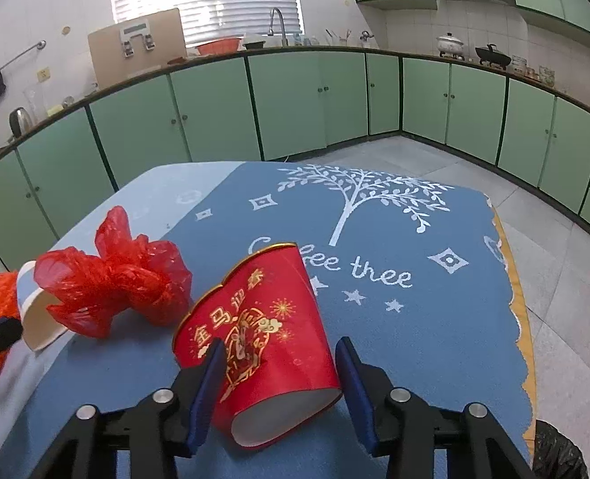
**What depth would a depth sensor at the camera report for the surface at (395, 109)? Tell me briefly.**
The surface at (395, 109) sits 2.1 m from the camera.

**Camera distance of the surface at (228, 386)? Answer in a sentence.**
The camera sees the surface at (228, 386) at a depth of 0.1 m.

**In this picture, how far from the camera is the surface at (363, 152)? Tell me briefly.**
The camera depth at the surface at (363, 152) is 1.9 m.

